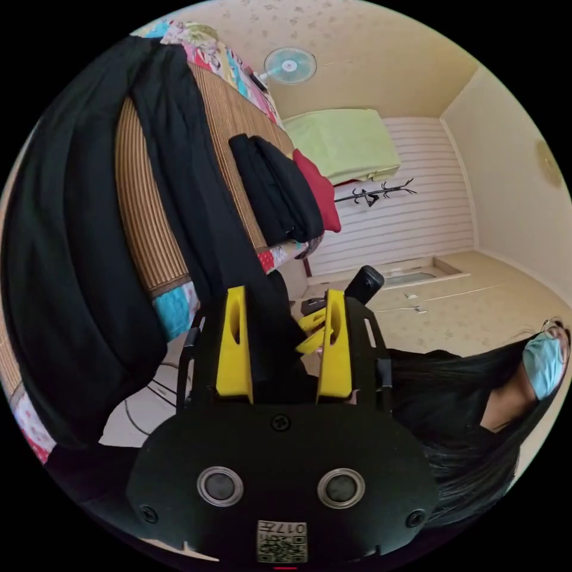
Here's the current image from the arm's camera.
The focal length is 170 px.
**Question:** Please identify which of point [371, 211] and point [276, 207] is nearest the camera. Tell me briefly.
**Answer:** The nearer to the camera, of point [371, 211] and point [276, 207], is point [276, 207].

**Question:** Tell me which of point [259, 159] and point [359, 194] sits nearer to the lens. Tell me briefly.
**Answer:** Looking at point [259, 159] and point [359, 194], the camera sits closer to point [259, 159].

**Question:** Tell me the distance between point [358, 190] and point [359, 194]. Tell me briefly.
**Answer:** The distance from point [358, 190] to point [359, 194] is 9.7 centimeters.

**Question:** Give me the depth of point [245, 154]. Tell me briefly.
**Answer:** The camera sees point [245, 154] at a depth of 38.5 centimeters.

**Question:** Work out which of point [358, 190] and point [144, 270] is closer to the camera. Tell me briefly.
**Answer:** In the comparison between point [358, 190] and point [144, 270], the closer to the camera is point [144, 270].

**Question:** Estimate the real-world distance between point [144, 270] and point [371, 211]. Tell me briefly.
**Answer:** A string stretched from point [144, 270] to point [371, 211] would measure 253.2 centimeters.

